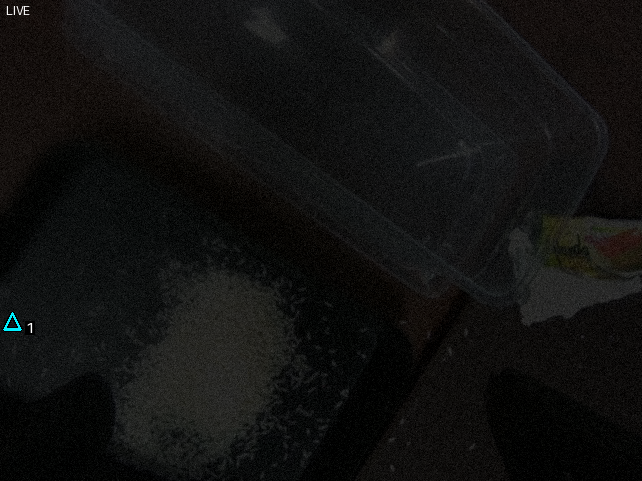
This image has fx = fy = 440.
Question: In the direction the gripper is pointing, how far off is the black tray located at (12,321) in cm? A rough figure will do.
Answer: 15 cm in the pointing direction.

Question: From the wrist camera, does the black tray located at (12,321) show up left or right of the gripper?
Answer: My answer: left.

